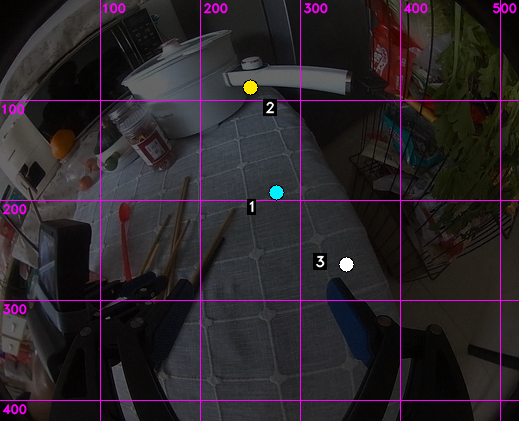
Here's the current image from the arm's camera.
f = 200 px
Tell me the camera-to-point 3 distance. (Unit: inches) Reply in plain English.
It's about 7.6 in away.

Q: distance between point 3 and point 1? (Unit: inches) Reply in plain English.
My estimate is 4.9 in.

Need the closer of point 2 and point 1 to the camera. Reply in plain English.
point 1

